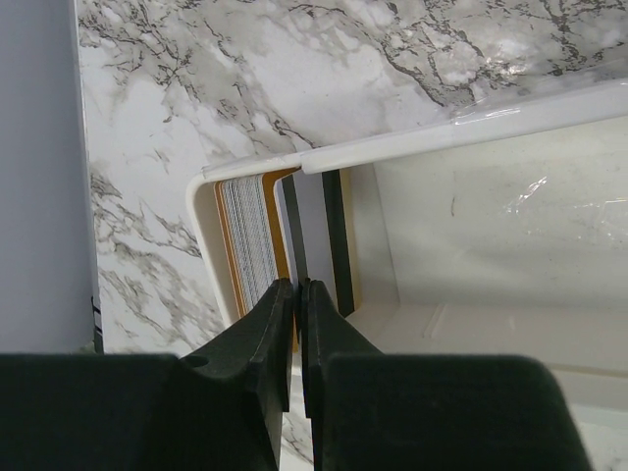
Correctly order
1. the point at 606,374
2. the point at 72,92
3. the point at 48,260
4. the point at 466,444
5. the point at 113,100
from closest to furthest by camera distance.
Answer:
the point at 466,444
the point at 606,374
the point at 113,100
the point at 72,92
the point at 48,260

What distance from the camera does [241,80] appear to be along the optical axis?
0.211 metres

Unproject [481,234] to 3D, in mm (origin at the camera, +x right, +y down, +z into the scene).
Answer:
(72, -3, 168)

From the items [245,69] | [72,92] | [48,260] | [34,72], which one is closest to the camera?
[245,69]

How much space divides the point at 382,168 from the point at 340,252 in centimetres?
4.5

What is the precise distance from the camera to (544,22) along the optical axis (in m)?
0.137

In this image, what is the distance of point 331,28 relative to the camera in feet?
0.579

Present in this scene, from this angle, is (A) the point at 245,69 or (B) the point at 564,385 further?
(A) the point at 245,69

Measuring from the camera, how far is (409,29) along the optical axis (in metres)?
0.160

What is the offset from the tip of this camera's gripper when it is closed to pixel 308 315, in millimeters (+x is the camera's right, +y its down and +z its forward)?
(4, 1, -45)

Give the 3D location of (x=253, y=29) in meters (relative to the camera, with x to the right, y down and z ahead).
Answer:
(-0.033, -0.108, 0.197)

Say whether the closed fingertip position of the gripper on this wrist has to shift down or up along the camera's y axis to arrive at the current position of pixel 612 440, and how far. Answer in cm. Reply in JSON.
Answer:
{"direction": "down", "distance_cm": 7.3}

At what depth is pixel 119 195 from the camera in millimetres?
305

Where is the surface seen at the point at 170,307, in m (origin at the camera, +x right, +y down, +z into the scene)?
(-0.123, 0.056, 0.321)

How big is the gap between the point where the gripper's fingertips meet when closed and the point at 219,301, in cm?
5.5

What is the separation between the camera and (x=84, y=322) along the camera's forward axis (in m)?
0.455

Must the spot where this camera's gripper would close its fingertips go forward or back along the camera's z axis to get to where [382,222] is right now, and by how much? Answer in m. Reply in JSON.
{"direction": "forward", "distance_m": 0.043}

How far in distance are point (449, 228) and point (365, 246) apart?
0.045 metres

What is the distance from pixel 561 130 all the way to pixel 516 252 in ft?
0.169

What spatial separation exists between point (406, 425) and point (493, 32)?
161 millimetres

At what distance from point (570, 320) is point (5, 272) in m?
0.439

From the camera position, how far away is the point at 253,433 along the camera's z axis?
0.215 ft

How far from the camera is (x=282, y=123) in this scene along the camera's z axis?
0.678ft

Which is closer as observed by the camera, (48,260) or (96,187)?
(96,187)

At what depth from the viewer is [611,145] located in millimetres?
135

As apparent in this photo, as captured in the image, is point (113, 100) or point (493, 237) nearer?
point (493, 237)

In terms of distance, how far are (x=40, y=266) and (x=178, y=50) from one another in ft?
0.920
